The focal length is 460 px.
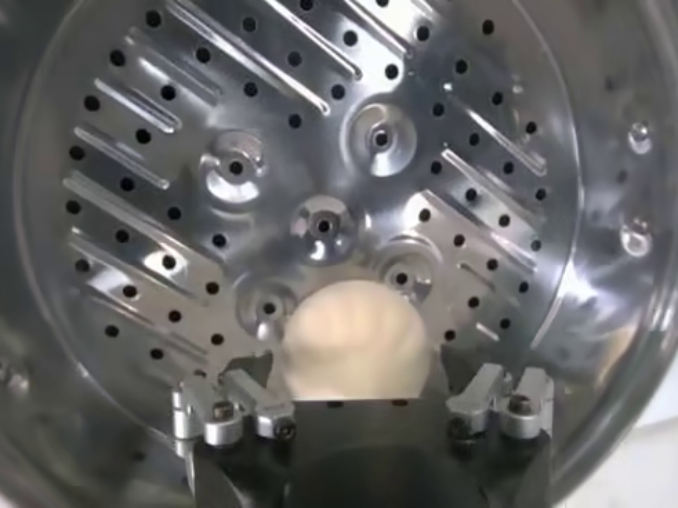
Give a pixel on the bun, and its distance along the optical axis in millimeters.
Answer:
(355,338), 234 millimeters

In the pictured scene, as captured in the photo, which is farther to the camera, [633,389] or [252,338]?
[252,338]

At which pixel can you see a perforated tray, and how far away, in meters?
(178, 166), 0.214 meters

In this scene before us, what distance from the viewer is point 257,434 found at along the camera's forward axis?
0.506 ft

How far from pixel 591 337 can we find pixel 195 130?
0.216 meters

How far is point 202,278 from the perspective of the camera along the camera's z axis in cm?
22.8

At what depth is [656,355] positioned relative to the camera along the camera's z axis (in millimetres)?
192

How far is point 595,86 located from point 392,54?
0.096 metres

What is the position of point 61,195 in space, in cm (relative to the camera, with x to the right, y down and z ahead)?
(-12.7, -2.7, 21.0)

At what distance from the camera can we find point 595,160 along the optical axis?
0.736ft

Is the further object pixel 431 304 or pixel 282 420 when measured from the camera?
pixel 431 304

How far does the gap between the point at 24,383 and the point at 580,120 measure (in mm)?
283

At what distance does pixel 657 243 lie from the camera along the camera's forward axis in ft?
0.636

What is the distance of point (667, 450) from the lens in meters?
0.477

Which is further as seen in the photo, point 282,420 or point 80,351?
point 80,351

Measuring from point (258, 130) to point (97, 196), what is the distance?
81mm

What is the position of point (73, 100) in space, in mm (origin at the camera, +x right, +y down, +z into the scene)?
(-116, -67, 200)

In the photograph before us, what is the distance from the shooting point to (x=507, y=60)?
223 millimetres

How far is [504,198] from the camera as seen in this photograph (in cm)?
24.0
